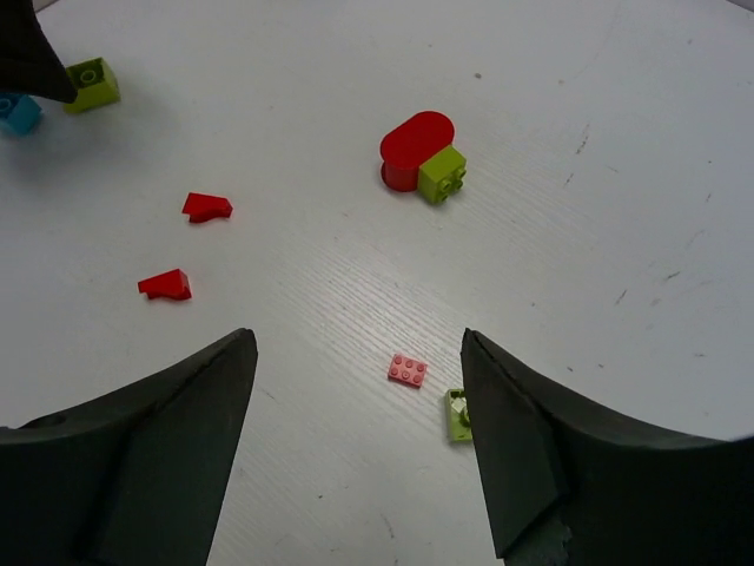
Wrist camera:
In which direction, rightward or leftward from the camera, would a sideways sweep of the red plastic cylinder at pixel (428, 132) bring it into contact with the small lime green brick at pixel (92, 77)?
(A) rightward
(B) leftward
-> B
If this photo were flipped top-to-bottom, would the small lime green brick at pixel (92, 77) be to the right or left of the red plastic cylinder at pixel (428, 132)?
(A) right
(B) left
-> B
